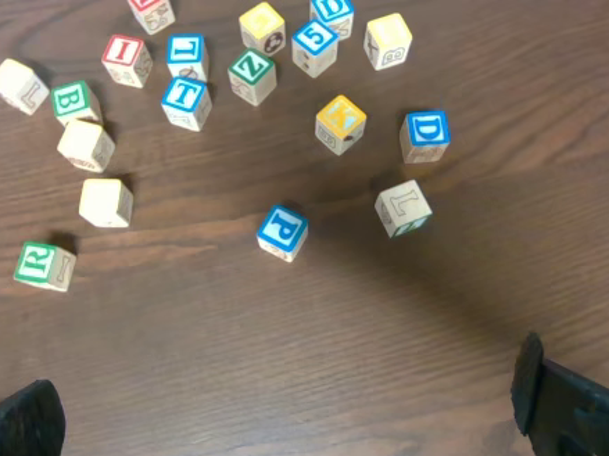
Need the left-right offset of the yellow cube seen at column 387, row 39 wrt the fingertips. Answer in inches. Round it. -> 4 in to the right, more or less.
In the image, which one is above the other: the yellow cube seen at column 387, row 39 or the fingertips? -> The yellow cube seen at column 387, row 39 appears above the fingertips in the image.
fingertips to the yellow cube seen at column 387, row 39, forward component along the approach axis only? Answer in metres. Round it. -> 0.35 m.
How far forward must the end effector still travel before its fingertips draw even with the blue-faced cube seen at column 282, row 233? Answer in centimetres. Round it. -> About 24 cm along the axis.
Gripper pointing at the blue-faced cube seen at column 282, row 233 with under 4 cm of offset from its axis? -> nope
